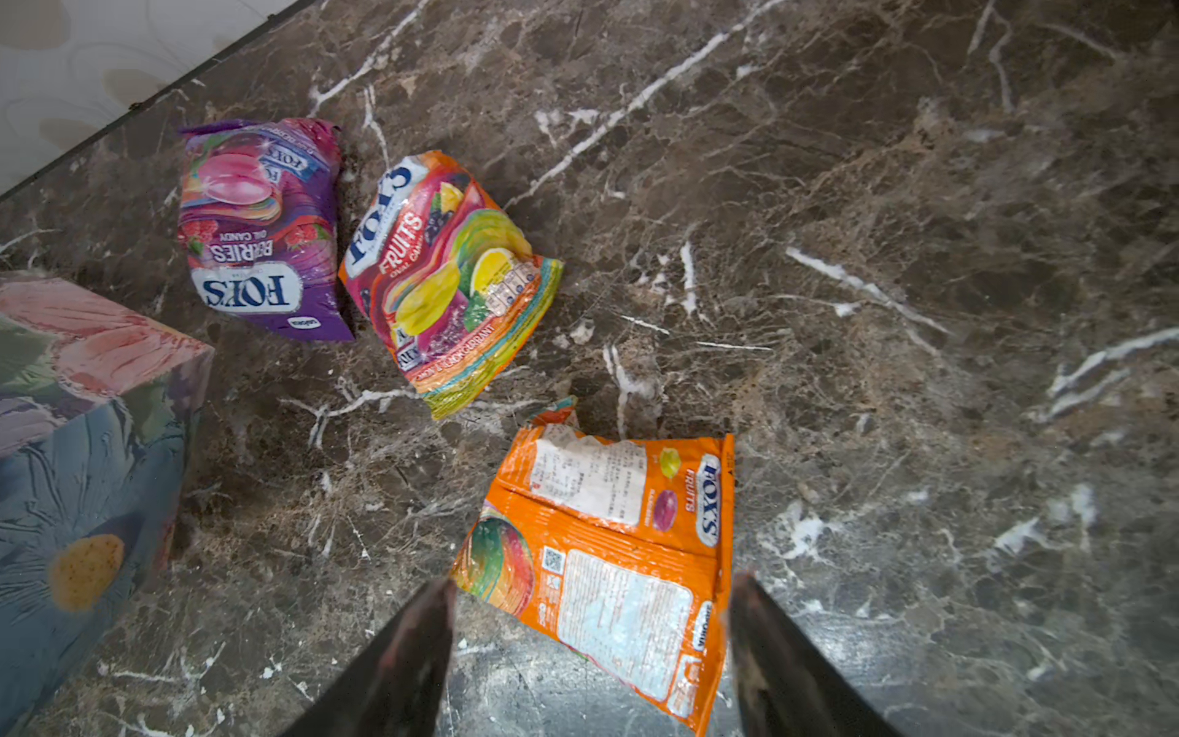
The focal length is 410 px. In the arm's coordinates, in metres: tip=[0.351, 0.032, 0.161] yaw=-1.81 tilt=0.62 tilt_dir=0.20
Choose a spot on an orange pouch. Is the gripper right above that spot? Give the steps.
Orange pouch: pixel (599, 541)
Spot straight below the gripper: (655, 499)
Offset right in the picture: about -0.027 m
Offset up in the picture: about -0.019 m
Picture right, in the arm's axes = (cos(yaw), sin(yaw)) = (cos(-1.81), sin(-1.81)) = (-0.237, -0.972)
Picture up, in the arm's axes = (-sin(yaw), cos(yaw)) = (0.972, -0.237)
Move = offset right * picture right + offset up * picture up = -0.027 * (-0.237, -0.972) + (-0.019) * (0.972, -0.237) = (-0.012, 0.031) m
Goal = tip + move = (0.351, 0.032) + (-0.012, 0.031) = (0.339, 0.063) m
Distance to move = sqrt((-0.012)^2 + 0.031^2) = 0.033 m
Lined up (within 0.02 m)? 0.033 >= 0.02, so no
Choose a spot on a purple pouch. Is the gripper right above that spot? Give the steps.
Purple pouch: pixel (255, 234)
Spot straight below the gripper: (655, 499)
Offset right in the picture: about -0.285 m
Offset up in the picture: about 0.154 m
Picture right, in the arm's axes = (cos(yaw), sin(yaw)) = (cos(-1.81), sin(-1.81)) = (-0.237, -0.972)
Picture up, in the arm's axes = (-sin(yaw), cos(yaw)) = (0.972, -0.237)
Move = offset right * picture right + offset up * picture up = -0.285 * (-0.237, -0.972) + 0.154 * (0.972, -0.237) = (0.217, 0.241) m
Goal = tip + move = (0.351, 0.032) + (0.217, 0.241) = (0.568, 0.273) m
Distance to move = sqrt(0.217^2 + 0.241^2) = 0.324 m
Lined up (within 0.02 m)? 0.324 >= 0.02, so no
